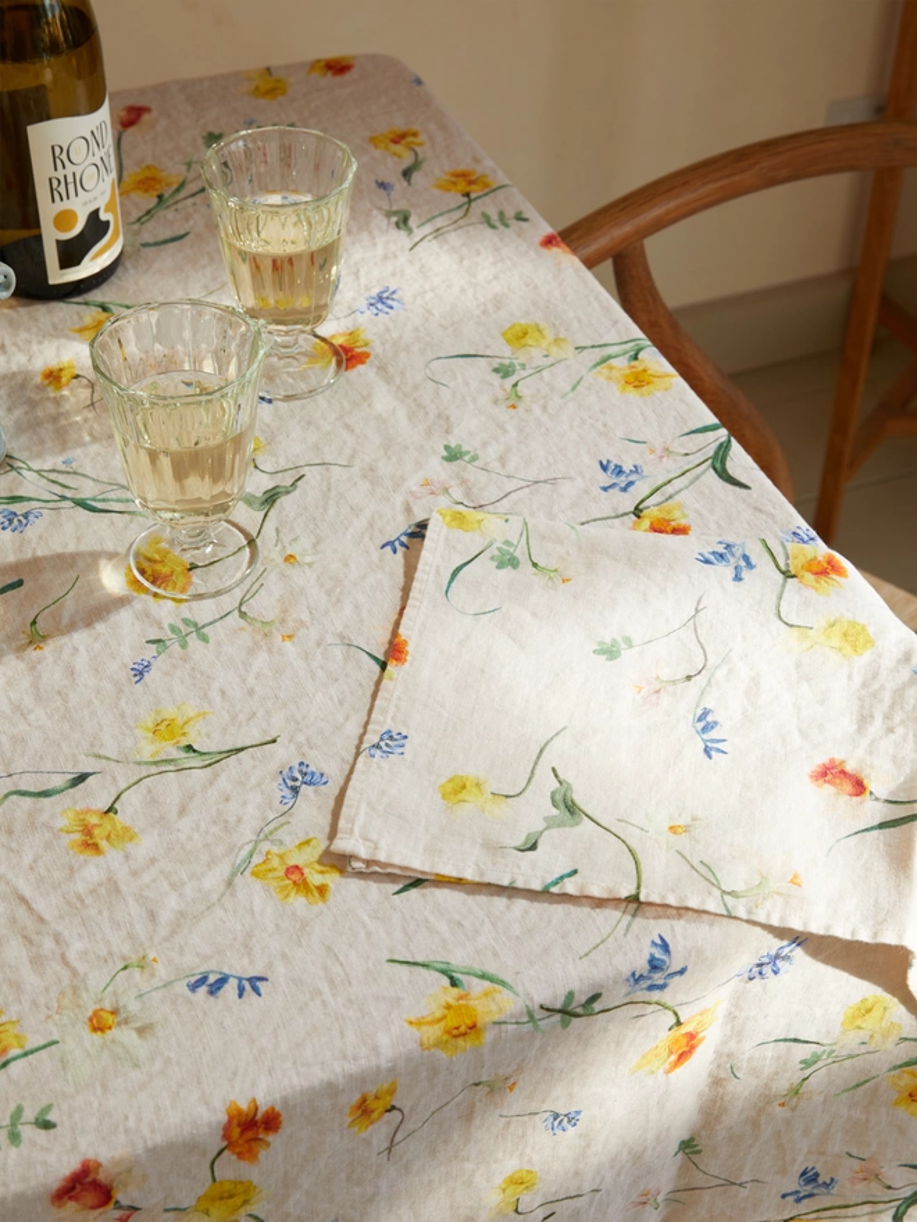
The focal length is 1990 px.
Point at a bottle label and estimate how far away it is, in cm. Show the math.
Location: (77, 193)
Edges: (72, 115), (79, 279)
Size in the image = √((79 − 72)² + (279 − 115)²) = 164 px
Physical size ≈ 8.7 cm
Depth = focal length × physical size ÷ size in the image = 1990 × 8.7 ÷ 164 = 105.6 cm
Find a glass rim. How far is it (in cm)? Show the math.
Location: (174, 397)
Edges: (89, 358), (266, 345)
Size in the image = √((266 − 89)² + (358 − 345)²) = 177 px
Physical size ≈ 8.2 cm
Depth = focal length × physical size ÷ size in the image = 1990 × 8.2 ÷ 177 = 92.2 cm
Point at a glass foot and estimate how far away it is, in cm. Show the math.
Location: (193, 560)
Edges: (131, 565), (257, 554)
Size in the image = √((257 − 131)² + (565 − 554)²) = 126 px
Physical size ≈ 6.2 cm
Depth = focal length × physical size ÷ size in the image = 1990 × 6.2 ÷ 126 = 97.9 cm
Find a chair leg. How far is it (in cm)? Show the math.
Location: (857, 347)
Edges: (824, 539), (891, 170)
Size in the image = √((891 − 824)² + (539 − 170)²) = 375 px
Physical size ≈ 34.8 cm
Depth = focal length × physical size ÷ size in the image = 1990 × 34.8 ÷ 375 = 184.7 cm
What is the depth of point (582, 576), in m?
0.950
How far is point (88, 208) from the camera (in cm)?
106.0
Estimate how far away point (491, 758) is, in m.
0.880
